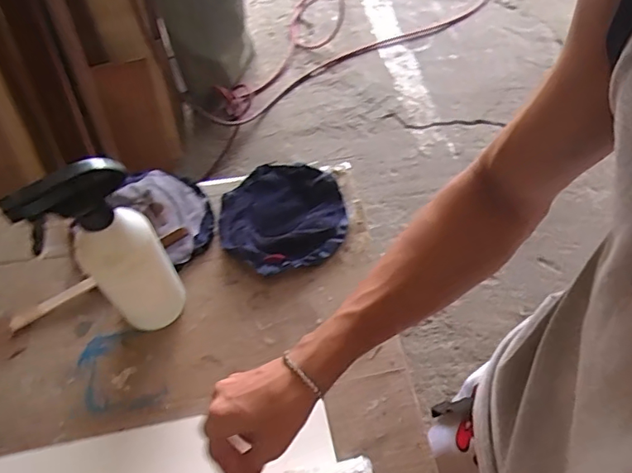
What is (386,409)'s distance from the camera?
51.4 centimetres

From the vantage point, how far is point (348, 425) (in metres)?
0.51

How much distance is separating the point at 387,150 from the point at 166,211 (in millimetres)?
1251

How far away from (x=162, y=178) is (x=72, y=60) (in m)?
0.90

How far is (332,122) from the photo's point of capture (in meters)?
1.86

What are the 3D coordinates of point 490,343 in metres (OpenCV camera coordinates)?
(0.479, 0.293, 1.364)

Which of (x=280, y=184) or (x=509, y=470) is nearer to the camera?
(x=509, y=470)

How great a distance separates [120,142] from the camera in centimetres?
161.8

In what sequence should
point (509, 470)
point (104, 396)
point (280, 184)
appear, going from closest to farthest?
point (509, 470) < point (104, 396) < point (280, 184)

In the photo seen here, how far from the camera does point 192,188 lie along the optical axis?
0.65 metres

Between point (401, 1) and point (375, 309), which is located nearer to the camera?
point (375, 309)

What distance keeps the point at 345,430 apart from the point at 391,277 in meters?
0.19

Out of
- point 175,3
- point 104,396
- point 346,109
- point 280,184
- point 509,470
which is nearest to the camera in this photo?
point 509,470

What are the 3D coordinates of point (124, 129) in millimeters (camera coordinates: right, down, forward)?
(-609, -341, 1586)

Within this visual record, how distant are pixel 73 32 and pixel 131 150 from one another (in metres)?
0.44

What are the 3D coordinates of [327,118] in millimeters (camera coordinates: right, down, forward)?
(45, -442, 1870)

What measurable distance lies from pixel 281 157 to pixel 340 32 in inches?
27.23

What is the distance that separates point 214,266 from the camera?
0.60m

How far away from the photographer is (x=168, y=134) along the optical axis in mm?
1686

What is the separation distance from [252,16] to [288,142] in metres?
0.74

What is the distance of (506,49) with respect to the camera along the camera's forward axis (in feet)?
6.81

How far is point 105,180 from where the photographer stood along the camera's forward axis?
1.271 ft

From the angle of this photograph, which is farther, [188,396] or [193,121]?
[193,121]
